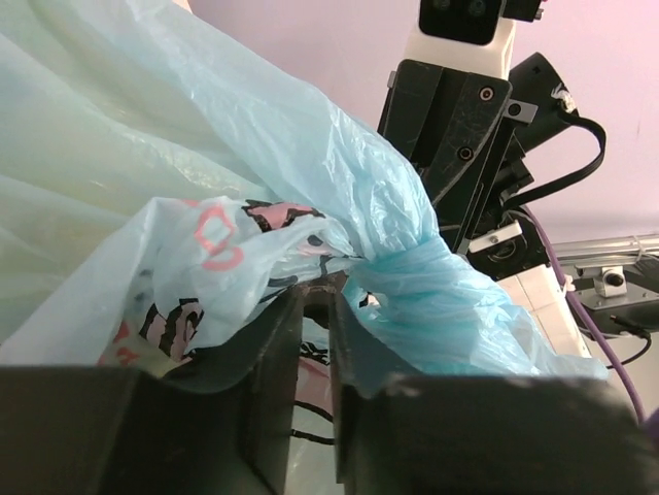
Quick one: depth of the knot at (411, 255)?
Options: 9 centimetres | 13 centimetres
13 centimetres
How far does point (603, 198) sit from the knot at (411, 255)?
Options: 40 centimetres | 72 centimetres | 23 centimetres
72 centimetres
Can you estimate how far point (138, 291) is from point (199, 294)? Round it.
2 centimetres.
What's the z-distance of point (603, 198) from the camera?
Options: 141 centimetres | 69 centimetres
69 centimetres
What's the difference between how far point (640, 34) is and how far point (138, 291) is from the camera?
Options: 40 centimetres | 78 centimetres | 21 centimetres
40 centimetres
